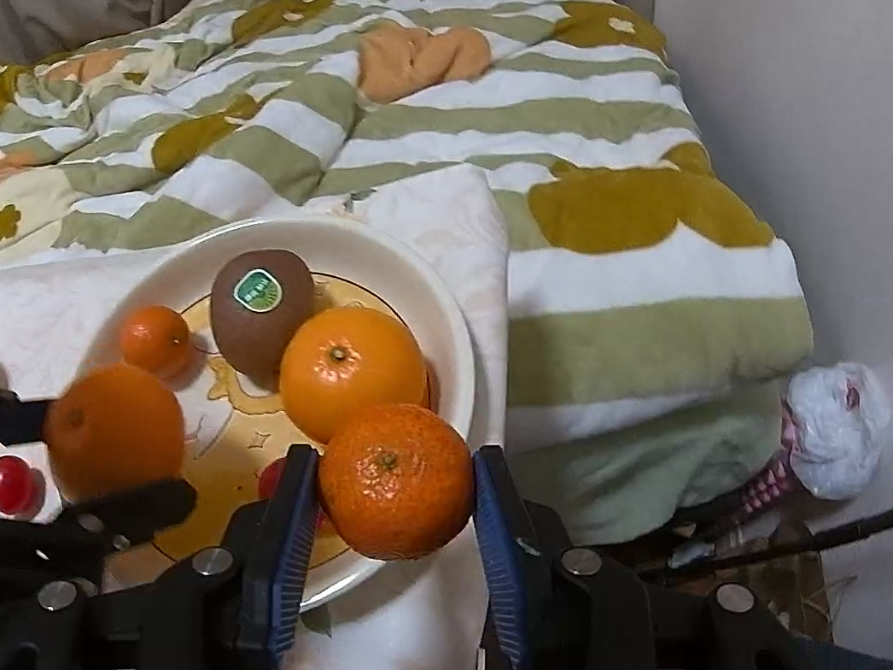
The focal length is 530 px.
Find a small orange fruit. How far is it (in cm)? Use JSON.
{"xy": [397, 485], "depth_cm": 10.5}
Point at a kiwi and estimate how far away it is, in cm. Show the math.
Position in the image: (264, 292)
Edges: (226, 360), (289, 251)
Apparent size = √((289 − 226)² + (360 − 251)²) = 126 px
Real size ≈ 5.8 cm
Depth = focal length × real size ÷ apparent size = 530 × 5.8 ÷ 126 = 24.4 cm
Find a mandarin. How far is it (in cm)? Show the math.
Position in the image: (354, 358)
Edges: (280, 395), (413, 339)
Apparent size = √((413 − 280)² + (395 − 339)²) = 144 px
Real size ≈ 5.7 cm
Depth = focal length × real size ÷ apparent size = 530 × 5.7 ÷ 144 = 21.0 cm
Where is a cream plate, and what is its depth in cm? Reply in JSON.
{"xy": [241, 427], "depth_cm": 23.7}
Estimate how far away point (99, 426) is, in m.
0.156
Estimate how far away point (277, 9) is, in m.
0.973
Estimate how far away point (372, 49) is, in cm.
71.9
